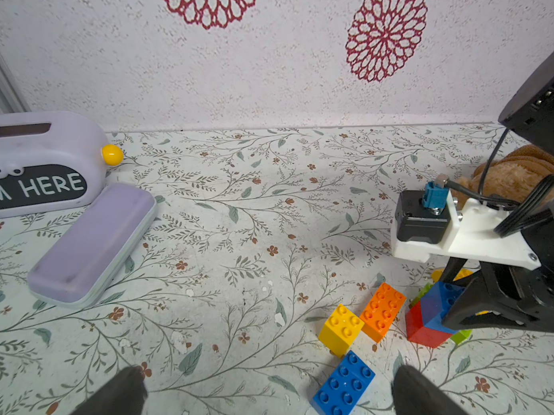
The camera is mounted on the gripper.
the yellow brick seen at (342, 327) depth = 27.4 centimeters
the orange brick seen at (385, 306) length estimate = 6.3 centimeters
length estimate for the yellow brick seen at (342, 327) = 4.5 centimeters
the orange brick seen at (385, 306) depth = 31.2 centimeters
